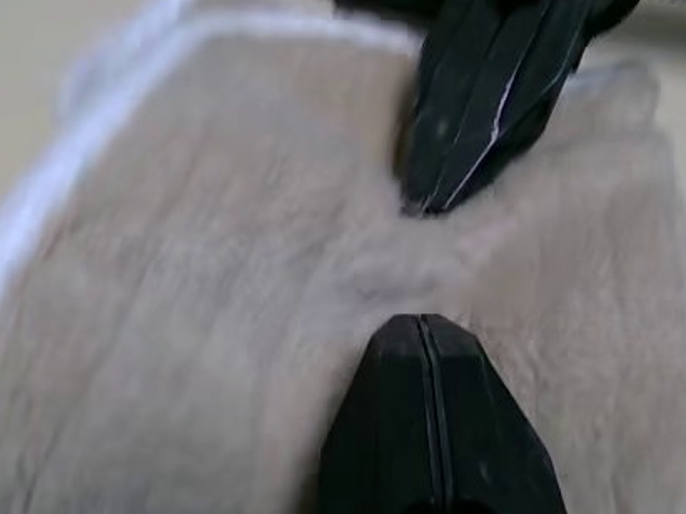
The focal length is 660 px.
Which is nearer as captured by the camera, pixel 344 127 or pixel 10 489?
pixel 10 489

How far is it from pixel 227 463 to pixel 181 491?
11 millimetres

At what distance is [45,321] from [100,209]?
0.136 feet

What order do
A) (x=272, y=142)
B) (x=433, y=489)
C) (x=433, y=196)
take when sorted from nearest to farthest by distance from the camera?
1. (x=433, y=489)
2. (x=433, y=196)
3. (x=272, y=142)

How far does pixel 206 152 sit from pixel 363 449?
0.413 ft

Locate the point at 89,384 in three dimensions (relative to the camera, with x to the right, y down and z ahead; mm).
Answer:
(-56, 29, 145)

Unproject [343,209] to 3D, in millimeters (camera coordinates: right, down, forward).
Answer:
(0, -14, 193)

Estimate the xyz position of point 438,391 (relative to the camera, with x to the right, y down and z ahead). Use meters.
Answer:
(0.018, 0.025, 0.122)

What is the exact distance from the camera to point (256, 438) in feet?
0.466

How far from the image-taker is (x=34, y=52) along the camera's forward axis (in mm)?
231

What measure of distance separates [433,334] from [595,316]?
5.9 cm

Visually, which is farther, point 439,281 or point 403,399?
point 439,281

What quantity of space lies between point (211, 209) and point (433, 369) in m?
0.092

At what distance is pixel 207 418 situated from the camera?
0.468 ft

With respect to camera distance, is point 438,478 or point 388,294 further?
point 388,294

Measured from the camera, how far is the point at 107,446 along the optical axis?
0.137 meters

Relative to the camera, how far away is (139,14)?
245 millimetres

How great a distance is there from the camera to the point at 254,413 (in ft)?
0.472

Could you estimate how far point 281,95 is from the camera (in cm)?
19.4

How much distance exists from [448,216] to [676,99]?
127 mm

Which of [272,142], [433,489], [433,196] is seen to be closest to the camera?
[433,489]

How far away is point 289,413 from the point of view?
0.477 feet

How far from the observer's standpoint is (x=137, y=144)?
0.673 ft
